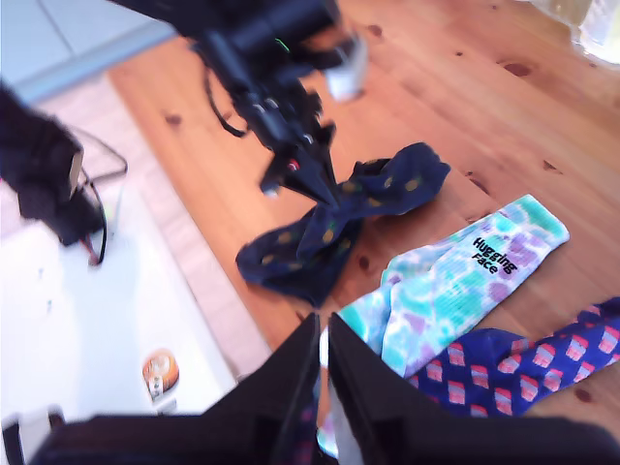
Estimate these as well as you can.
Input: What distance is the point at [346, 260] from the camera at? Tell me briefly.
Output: Maybe 51.2 cm.
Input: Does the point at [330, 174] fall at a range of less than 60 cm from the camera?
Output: Yes.
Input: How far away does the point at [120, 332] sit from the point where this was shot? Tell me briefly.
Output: Somewhere near 48.1 cm.
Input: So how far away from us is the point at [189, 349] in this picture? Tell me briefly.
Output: Its depth is about 46.2 cm.
